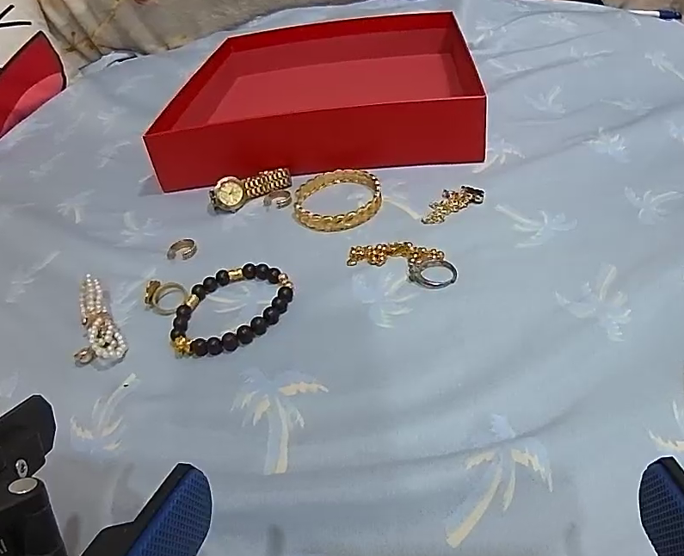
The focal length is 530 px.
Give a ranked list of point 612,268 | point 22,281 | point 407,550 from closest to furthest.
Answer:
point 407,550 → point 612,268 → point 22,281

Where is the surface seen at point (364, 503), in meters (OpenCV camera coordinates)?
(0.006, 0.082, 0.183)

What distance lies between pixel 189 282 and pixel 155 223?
0.085 m

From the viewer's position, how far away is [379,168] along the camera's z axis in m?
0.367

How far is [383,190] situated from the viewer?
34.4 cm

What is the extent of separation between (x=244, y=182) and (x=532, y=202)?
0.621 ft

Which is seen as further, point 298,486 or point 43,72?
point 43,72

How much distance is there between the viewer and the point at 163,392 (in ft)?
0.791

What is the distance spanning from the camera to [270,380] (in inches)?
9.30

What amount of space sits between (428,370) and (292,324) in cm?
7.3

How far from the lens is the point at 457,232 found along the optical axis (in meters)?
0.300

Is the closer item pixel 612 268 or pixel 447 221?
pixel 612 268

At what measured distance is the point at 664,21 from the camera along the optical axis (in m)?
0.500

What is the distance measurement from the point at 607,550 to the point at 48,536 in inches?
6.73

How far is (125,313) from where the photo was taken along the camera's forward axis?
0.951ft

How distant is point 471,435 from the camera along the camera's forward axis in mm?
198

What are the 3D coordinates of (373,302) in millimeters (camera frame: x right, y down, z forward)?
(16, 12, 266)

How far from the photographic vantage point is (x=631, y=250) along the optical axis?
265 millimetres

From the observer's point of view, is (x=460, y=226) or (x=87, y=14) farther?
(x=87, y=14)

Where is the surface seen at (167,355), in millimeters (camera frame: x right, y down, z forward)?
(-90, 37, 259)

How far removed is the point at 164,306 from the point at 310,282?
0.084 metres

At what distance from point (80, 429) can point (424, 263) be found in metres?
0.197

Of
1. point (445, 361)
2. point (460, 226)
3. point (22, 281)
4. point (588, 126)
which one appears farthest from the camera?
point (588, 126)
